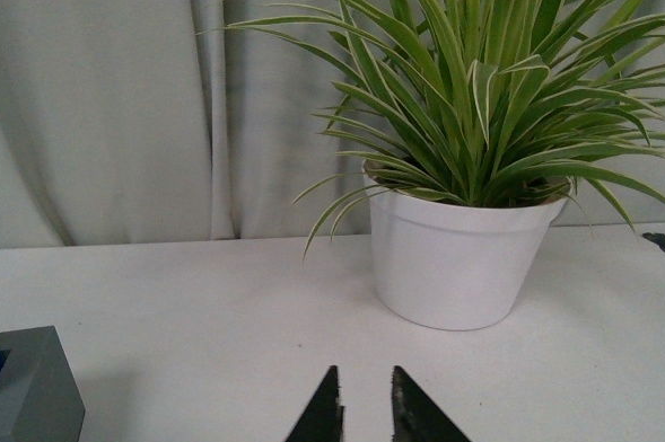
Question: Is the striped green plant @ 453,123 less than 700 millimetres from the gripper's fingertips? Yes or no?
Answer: Yes.

